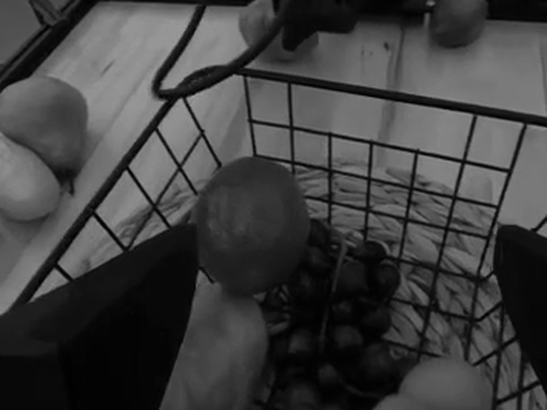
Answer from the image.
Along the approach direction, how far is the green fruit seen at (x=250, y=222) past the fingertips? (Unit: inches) around 5.6 inches
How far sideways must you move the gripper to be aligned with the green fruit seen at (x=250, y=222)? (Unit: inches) left by 1.7 inches
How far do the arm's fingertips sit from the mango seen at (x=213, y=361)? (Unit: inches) around 6.0 inches
